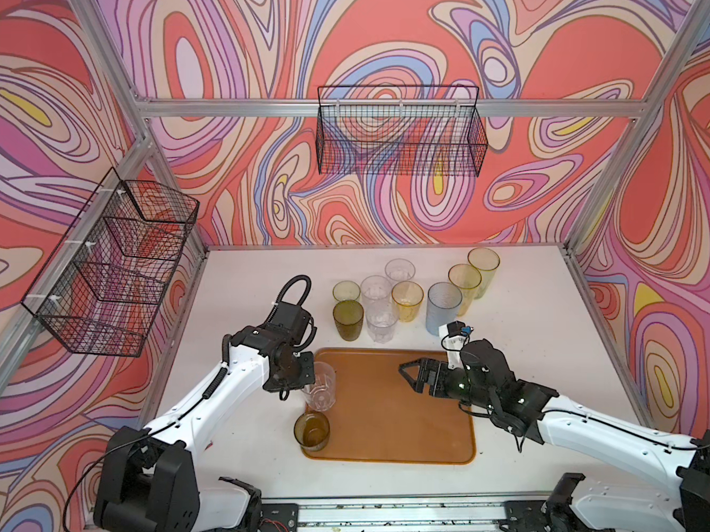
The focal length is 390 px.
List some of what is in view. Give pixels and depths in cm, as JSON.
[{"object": "clear glass back", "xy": [398, 269], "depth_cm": 112.5}, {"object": "tall yellow glass", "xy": [467, 278], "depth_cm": 104.3}, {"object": "pale green glass", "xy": [343, 290], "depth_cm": 103.8}]
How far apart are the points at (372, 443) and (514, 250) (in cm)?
77.4
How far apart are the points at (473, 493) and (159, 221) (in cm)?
99.3
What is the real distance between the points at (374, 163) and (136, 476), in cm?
86.9
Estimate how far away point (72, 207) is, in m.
0.726
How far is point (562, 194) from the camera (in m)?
1.136
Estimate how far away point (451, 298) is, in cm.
99.2
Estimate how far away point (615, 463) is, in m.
0.505
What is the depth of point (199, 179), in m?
1.076
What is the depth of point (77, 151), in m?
0.744
